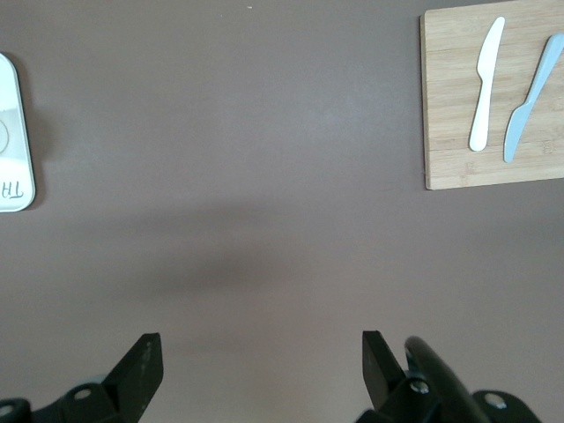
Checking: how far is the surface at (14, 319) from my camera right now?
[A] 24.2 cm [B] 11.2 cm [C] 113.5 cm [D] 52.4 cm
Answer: [D]
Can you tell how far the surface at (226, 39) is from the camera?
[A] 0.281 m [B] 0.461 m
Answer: [B]
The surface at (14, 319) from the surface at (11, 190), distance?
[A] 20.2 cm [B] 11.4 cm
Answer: [A]
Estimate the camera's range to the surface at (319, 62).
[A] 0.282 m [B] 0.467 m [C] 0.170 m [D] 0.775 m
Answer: [B]
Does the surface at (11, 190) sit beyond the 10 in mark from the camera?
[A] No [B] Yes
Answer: [B]
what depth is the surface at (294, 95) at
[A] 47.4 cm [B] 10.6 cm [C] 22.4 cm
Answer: [A]
